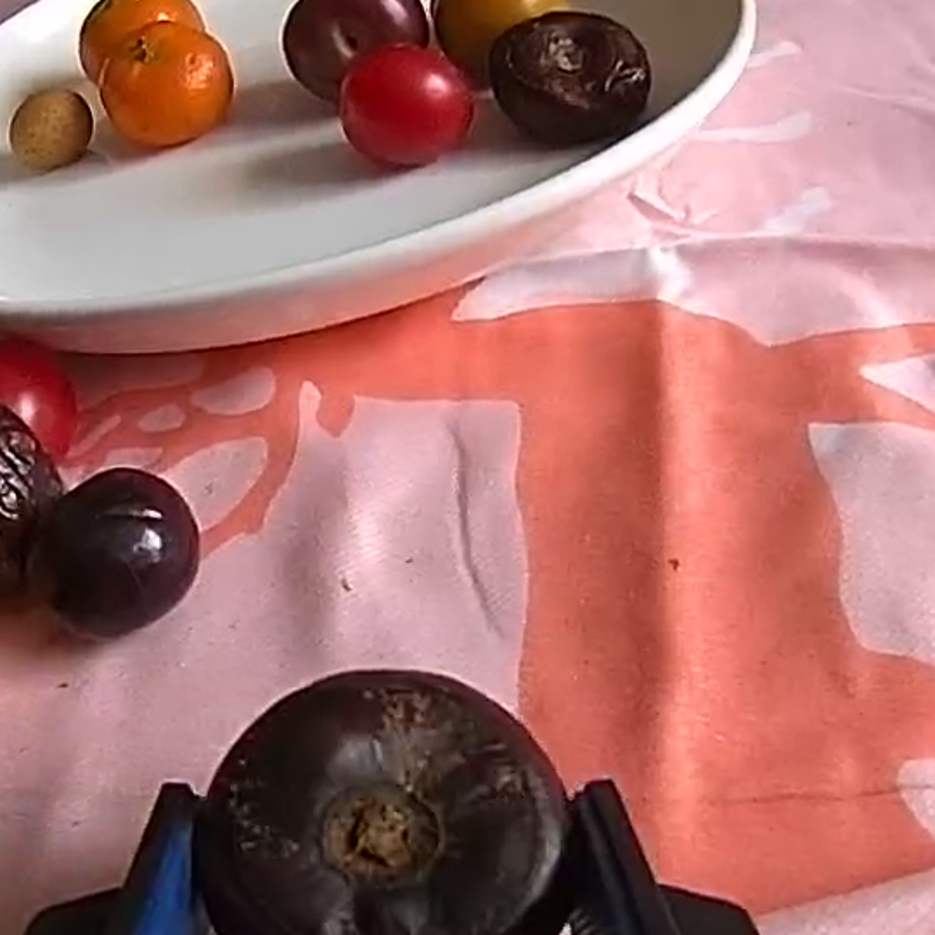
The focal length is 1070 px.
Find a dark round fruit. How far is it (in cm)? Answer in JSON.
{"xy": [376, 847], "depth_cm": 10.4}
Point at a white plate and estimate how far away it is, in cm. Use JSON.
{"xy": [260, 229], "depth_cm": 25.0}
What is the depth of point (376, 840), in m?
0.10
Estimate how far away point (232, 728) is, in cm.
16.8
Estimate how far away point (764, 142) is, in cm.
24.3
